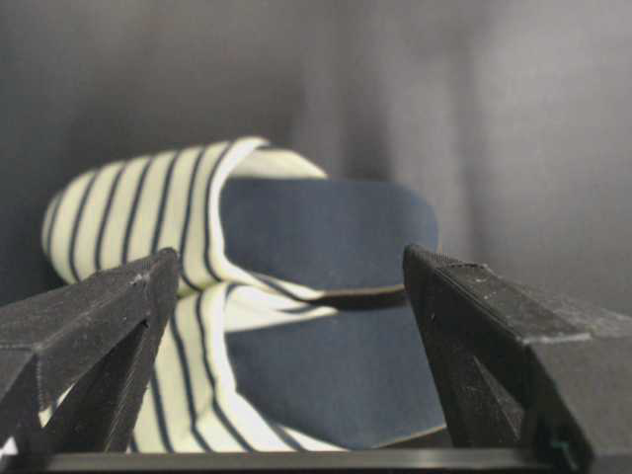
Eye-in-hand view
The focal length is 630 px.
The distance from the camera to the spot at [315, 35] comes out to 0.503 meters.
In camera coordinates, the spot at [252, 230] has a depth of 0.411 meters.
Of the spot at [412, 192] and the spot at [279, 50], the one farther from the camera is the spot at [279, 50].
